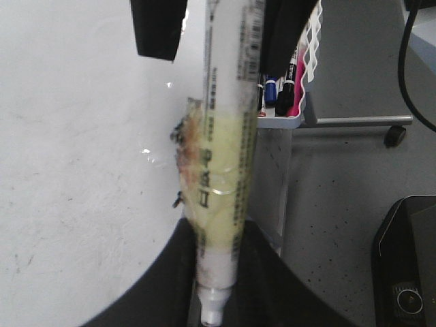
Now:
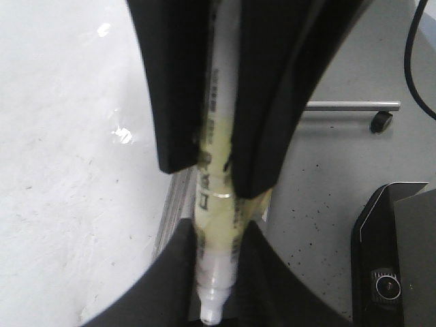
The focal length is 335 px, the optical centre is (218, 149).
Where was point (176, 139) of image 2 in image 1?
moved
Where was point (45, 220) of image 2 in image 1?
[83, 226]
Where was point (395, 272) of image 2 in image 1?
[416, 285]
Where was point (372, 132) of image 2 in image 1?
[387, 146]
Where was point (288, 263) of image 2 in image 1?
[308, 280]
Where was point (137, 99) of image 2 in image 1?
[157, 123]
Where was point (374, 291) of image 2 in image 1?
[396, 306]
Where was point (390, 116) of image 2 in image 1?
[404, 130]
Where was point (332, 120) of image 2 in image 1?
[346, 136]
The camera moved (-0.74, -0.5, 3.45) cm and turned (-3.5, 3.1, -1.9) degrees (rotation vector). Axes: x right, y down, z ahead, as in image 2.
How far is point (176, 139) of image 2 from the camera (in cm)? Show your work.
Same point in image 1: it moved, so can't triangulate
Estimated depth ≈ 9.5 cm
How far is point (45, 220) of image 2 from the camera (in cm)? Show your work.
Same point in image 1: (83, 226)
Lens distortion: small
With the camera's turn undone = (83, 226) rotated by (3.5, -3.1, 1.9) degrees = (61, 201)
Disparity in y = 201 − 220 = -19 px
Pixels from centre = 201 − 149 = 52 px
Depth = (focal length × move down − pixels from centre × move ahead) ÷ disparity = (335 × (-0.5) − 52 × 3.45) ÷ (-19) = (-167.5 − 179.4) ÷ (-19) = -346.9 ÷ (-19) = 18.3 cm
